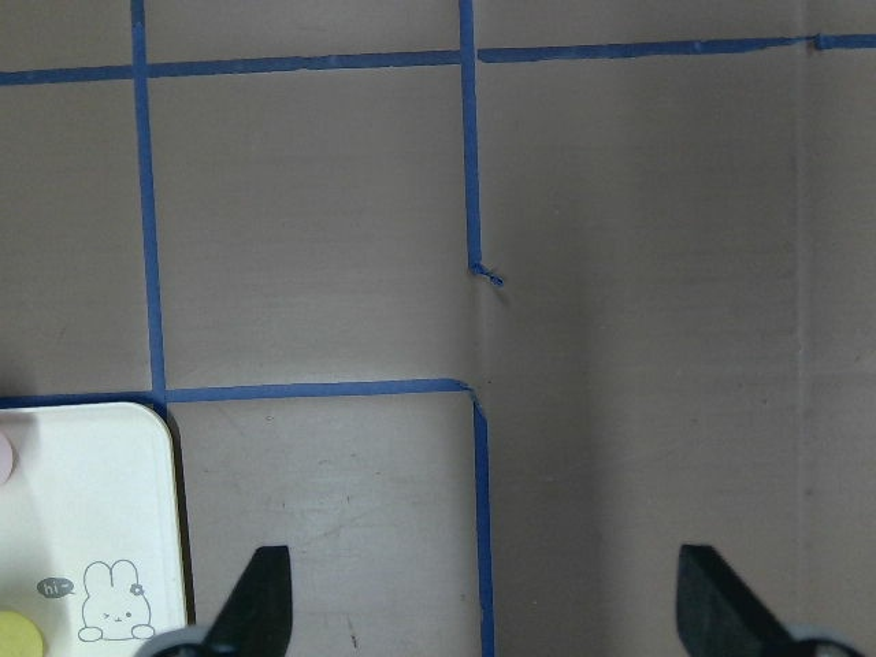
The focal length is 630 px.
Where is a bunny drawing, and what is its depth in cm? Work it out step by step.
Position in the image: (117, 615)
Endpoints: (85, 601), (145, 599)
Size in pixels = √((145 − 85)² + (601 − 599)²) = 60 px
Real size ≈ 4.7 cm
Distance from the camera = focal length × real size / size in pixels = 630 × 4.7 / 60 = 49.4 cm
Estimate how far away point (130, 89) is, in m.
0.465
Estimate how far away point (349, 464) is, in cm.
48.0
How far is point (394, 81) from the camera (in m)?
0.464
